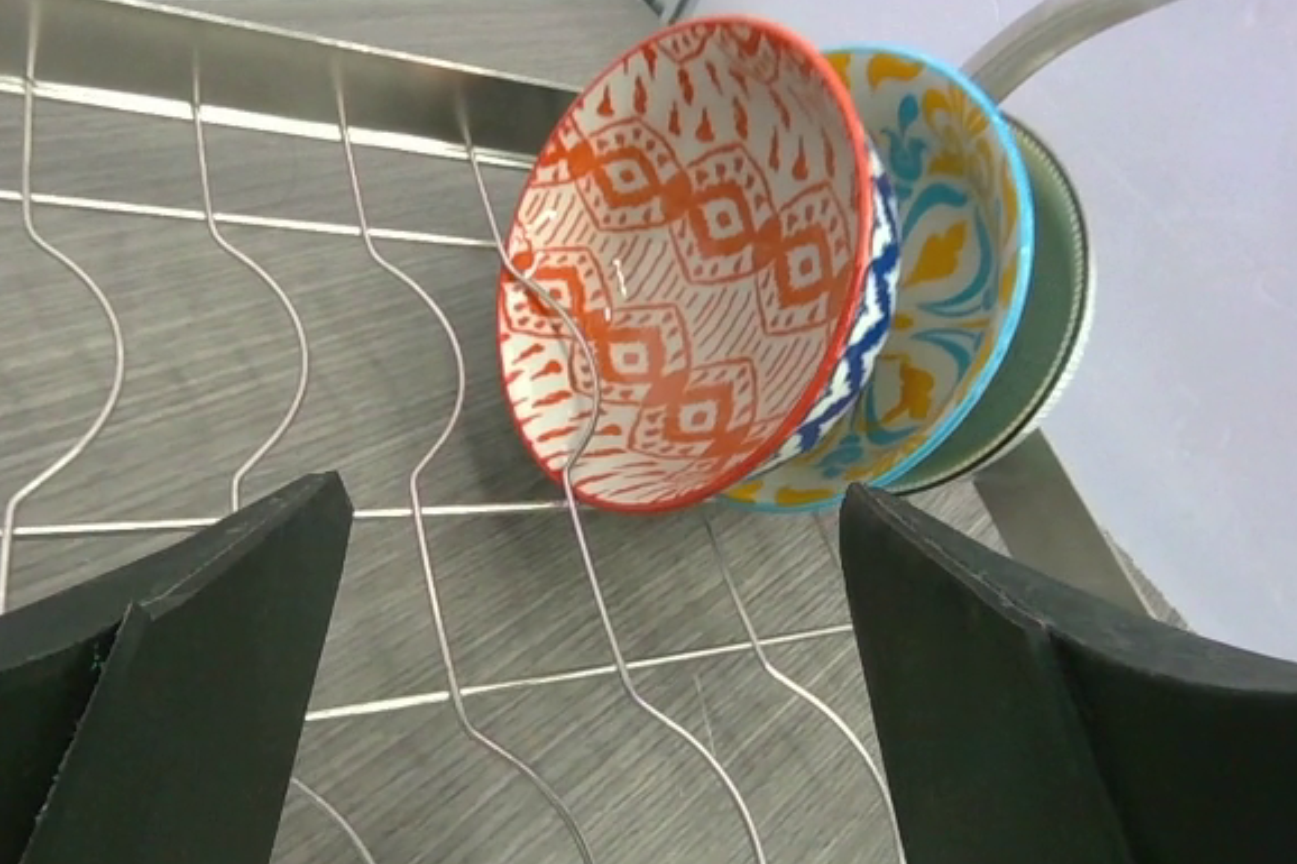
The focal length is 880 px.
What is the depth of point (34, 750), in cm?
6.9
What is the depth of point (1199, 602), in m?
0.432
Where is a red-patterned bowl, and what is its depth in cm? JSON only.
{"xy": [696, 214], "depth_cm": 24.6}
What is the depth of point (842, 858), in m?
0.242
